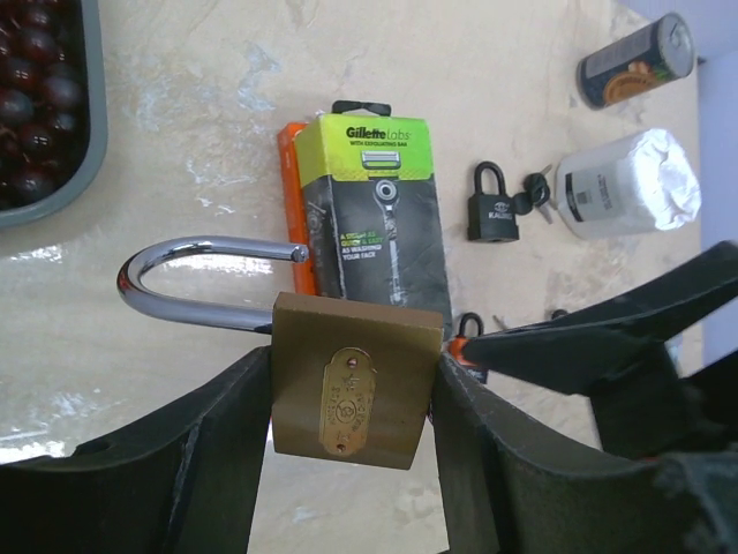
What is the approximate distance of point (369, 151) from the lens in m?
0.339

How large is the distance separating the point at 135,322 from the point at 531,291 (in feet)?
1.361

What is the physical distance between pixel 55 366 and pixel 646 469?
0.355 metres

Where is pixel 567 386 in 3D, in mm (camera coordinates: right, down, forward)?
(95, 52, 222)

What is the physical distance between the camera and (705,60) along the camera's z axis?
805 millimetres

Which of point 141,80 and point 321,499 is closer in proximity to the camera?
point 141,80

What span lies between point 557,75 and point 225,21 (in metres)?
0.418

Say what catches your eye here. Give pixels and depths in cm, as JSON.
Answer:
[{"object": "black padlock", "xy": [492, 206], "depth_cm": 47.2}, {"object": "brass padlock", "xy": [355, 381], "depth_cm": 13.5}]

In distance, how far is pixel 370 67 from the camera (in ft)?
1.416

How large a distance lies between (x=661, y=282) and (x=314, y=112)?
0.312 m

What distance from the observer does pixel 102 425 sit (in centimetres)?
31.0

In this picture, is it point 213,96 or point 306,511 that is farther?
point 306,511

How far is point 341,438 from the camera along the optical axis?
0.474ft

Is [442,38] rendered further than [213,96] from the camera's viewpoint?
Yes

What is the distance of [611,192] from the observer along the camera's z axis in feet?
1.619

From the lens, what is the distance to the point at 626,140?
1.604 feet

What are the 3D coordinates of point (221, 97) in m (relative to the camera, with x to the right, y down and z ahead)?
(-0.124, -0.147, 0.360)

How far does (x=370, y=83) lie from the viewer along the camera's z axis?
16.97 inches
